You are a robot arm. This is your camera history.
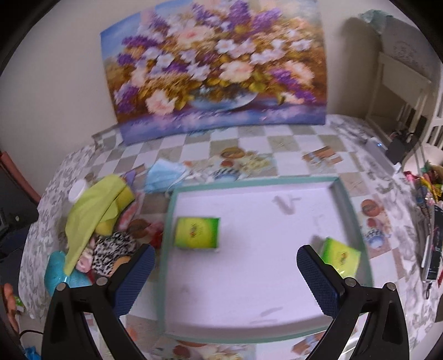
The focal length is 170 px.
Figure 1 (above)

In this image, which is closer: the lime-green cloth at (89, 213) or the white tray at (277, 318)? the white tray
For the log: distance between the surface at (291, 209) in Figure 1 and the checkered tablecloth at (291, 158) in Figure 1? 122 mm
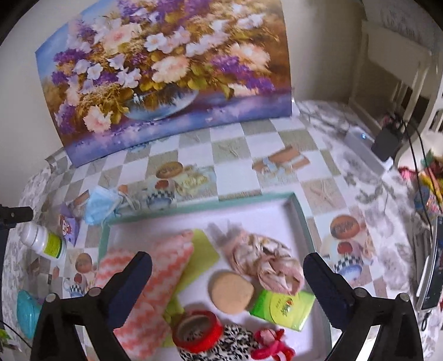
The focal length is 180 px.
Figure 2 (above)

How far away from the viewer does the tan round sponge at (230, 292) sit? 179 mm
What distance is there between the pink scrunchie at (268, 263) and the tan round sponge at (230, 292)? 56 mm
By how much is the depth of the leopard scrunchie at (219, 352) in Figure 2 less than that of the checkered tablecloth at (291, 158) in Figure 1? 205 mm
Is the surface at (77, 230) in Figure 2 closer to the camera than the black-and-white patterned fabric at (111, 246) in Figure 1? no
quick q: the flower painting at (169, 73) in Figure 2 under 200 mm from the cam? no
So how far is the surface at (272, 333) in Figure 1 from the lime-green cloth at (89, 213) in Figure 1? 316 mm
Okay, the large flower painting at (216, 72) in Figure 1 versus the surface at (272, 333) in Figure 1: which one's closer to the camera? the surface at (272, 333) in Figure 1
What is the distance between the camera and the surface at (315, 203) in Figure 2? 247 mm
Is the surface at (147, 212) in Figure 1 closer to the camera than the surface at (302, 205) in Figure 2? no
